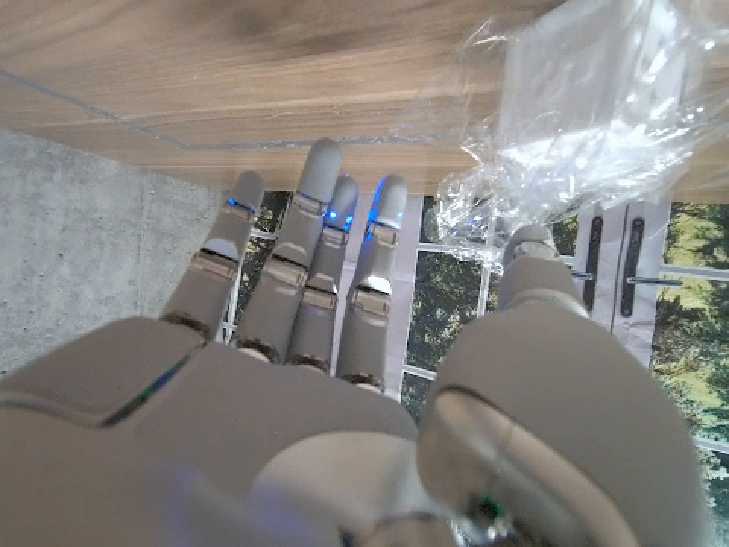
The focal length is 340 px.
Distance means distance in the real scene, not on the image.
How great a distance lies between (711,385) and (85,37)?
2.302ft

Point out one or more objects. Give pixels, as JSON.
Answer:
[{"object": "small white cube", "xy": [577, 79]}, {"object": "wrap", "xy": [656, 105]}]

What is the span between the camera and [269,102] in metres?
0.277

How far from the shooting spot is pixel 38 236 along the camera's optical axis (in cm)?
48.0

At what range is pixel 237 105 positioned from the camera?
0.289 meters

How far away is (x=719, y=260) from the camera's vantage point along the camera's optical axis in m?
0.434

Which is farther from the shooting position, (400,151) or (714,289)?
(714,289)

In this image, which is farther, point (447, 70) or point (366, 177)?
point (366, 177)

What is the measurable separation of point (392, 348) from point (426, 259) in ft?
0.519

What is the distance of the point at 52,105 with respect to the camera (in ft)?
1.092

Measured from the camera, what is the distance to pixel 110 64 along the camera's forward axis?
0.242 meters

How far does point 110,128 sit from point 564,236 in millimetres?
604

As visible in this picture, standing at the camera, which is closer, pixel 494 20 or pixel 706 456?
pixel 494 20

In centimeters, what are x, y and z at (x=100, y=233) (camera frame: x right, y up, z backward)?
(-43.9, 6.2, -55.5)

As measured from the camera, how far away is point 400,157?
15.10 inches

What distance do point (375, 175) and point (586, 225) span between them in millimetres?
308

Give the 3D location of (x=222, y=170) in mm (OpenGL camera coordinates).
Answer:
(-231, 153, -547)

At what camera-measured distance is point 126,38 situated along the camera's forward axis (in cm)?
20.8
